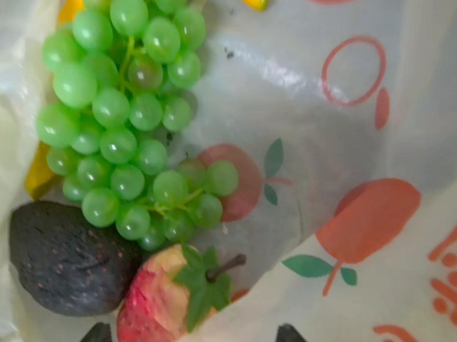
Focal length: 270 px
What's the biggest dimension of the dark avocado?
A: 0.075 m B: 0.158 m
A: 0.075 m
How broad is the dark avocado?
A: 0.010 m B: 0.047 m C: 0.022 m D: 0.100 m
B: 0.047 m
